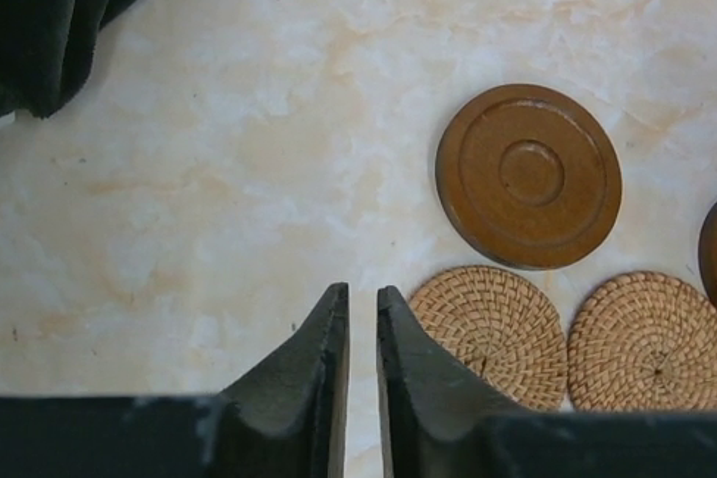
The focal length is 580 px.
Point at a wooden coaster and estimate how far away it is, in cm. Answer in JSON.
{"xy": [526, 161], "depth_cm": 33.1}
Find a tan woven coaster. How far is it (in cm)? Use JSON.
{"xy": [651, 347], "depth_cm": 31.9}
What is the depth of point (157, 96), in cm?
31.2
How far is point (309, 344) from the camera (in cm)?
10.3
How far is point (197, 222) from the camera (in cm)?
30.0
